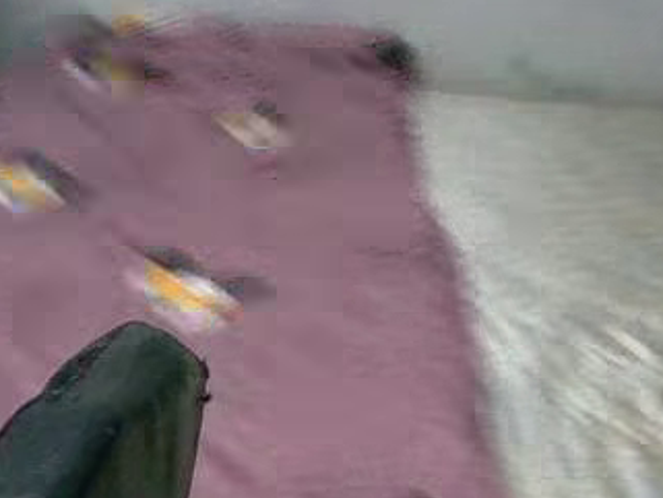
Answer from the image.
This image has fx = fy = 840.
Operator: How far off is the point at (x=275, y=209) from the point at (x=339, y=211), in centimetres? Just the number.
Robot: 7.2
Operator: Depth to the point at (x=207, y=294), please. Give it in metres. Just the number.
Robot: 0.809
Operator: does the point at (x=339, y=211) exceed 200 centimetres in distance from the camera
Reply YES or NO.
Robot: NO
